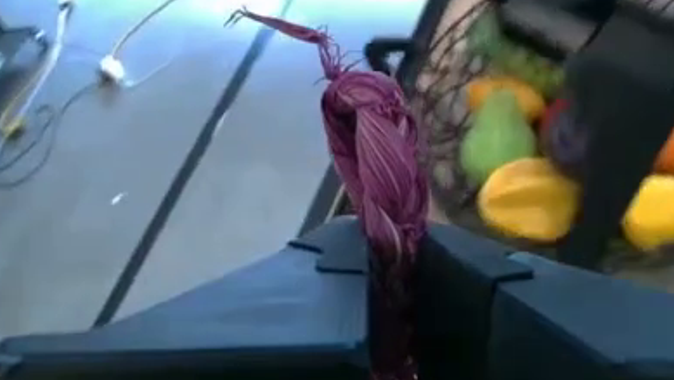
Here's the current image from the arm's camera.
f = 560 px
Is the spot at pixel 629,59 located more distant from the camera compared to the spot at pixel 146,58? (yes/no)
no
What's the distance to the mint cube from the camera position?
not in this picture
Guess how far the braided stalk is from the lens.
0.10 meters
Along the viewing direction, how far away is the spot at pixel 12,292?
2.17 meters
